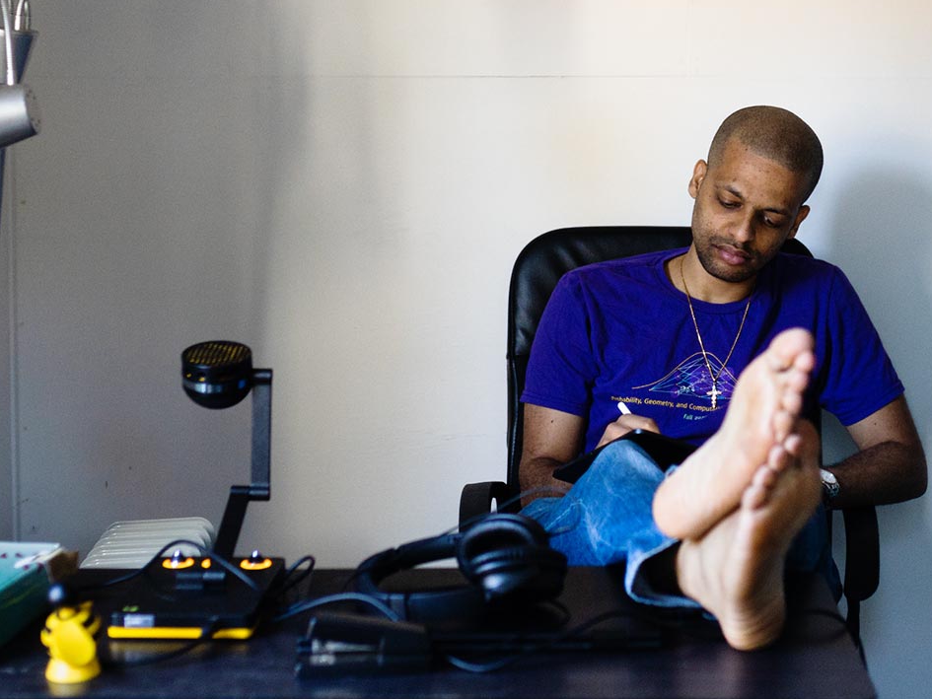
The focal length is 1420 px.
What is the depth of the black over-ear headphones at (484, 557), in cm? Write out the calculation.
Edges: (359, 591), (540, 526)
Actual span ≈ 20.0 cm
Span in the image = √((540 − 359)² + (591 − 526)²) = 192 px
Distance from the camera = focal length × actual span / span in the image = 1420 × 20.0 / 192 = 147.9 cm
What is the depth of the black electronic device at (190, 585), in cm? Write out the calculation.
Edges: (95, 603), (274, 603)
Actual span ≈ 18.8 cm
Span in the image = 274 − 95 = 179 px
Distance from the camera = focal length × actual span / span in the image = 1420 × 18.8 / 179 = 149.1 cm
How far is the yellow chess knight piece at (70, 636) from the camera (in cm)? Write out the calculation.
Edges: (71, 605), (71, 683)
Actual span ≈ 7.4 cm
Span in the image = 683 − 605 = 78 px
Distance from the camera = focal length × actual span / span in the image = 1420 × 7.4 / 78 = 134.7 cm
